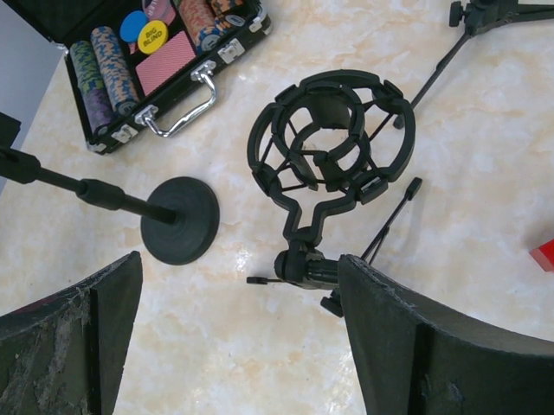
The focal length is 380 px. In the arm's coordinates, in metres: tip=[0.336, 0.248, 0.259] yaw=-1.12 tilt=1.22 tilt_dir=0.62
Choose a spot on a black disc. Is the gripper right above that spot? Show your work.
Black disc: pixel (179, 241)
Where the gripper would land: (282, 276)
Gap right in the image ≈ -0.192 m
Gap up in the image ≈ 0.074 m
Image right, in the arm's axes = (cos(yaw), sin(yaw)) = (cos(-1.12), sin(-1.12)) = (0.436, -0.900)
Image up, in the arm's axes = (-sin(yaw), cos(yaw)) = (0.900, 0.436)
Move = gap right · image right + gap up · image up = -0.192 · (0.436, -0.900) + 0.074 · (0.900, 0.436) = (-0.017, 0.205) m
Target = tip + move = (0.336, 0.248) + (-0.017, 0.205) = (0.319, 0.453) m
Length of the move = √((-0.017)² + 0.205²) = 0.206 m
Lined up (within 0.02 m)? 0.206 ≥ 0.02, so no
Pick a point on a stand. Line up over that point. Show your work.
Stand: pixel (179, 211)
Where the gripper would land: (282, 276)
Gap right in the image ≈ -0.191 m
Gap up in the image ≈ 0.110 m
Image right, in the arm's axes = (cos(yaw), sin(yaw)) = (cos(-1.12), sin(-1.12)) = (0.436, -0.900)
Image up, in the arm's axes = (-sin(yaw), cos(yaw)) = (0.900, 0.436)
Move = gap right · image right + gap up · image up = -0.191 · (0.436, -0.900) + 0.110 · (0.900, 0.436) = (0.016, 0.220) m
Target = tip + move = (0.336, 0.248) + (0.016, 0.220) = (0.352, 0.468) m
Length of the move = √(0.016² + 0.220²) = 0.221 m
Already lined up (within 0.02 m)? 0.221 ≥ 0.02, so no
